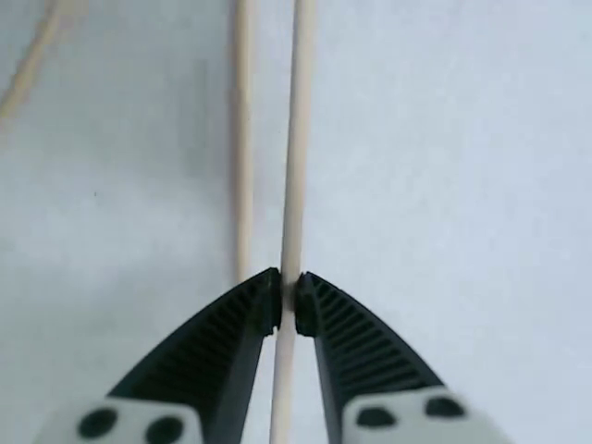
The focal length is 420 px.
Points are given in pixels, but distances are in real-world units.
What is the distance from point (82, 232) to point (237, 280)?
66mm

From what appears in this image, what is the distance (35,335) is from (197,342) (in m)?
0.12

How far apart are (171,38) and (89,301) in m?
0.11

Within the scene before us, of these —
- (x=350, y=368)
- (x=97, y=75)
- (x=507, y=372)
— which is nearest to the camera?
(x=350, y=368)

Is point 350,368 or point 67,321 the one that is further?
point 67,321

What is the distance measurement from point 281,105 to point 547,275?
151 mm

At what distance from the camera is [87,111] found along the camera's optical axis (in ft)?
0.52

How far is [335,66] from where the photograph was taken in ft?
0.55

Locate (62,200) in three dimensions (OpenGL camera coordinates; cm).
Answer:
(-9.0, 0.6, -16.7)

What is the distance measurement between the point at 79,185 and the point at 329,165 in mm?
101

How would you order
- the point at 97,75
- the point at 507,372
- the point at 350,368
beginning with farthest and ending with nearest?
the point at 507,372 > the point at 97,75 > the point at 350,368

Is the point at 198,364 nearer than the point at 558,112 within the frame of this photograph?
Yes

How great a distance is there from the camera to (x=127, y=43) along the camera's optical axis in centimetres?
15.5

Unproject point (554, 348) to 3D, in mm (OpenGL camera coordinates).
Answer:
(136, -68, -216)

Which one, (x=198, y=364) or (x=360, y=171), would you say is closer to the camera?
(x=198, y=364)

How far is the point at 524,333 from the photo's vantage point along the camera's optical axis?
0.695 ft

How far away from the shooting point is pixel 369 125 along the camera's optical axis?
0.17 m

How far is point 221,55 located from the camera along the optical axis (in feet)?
0.53

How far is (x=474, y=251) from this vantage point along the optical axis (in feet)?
0.65

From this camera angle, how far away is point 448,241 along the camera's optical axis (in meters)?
0.19

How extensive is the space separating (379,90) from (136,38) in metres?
0.10

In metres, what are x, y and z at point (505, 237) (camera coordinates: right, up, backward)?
(0.100, -0.010, -0.196)

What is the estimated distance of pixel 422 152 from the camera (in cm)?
18.0
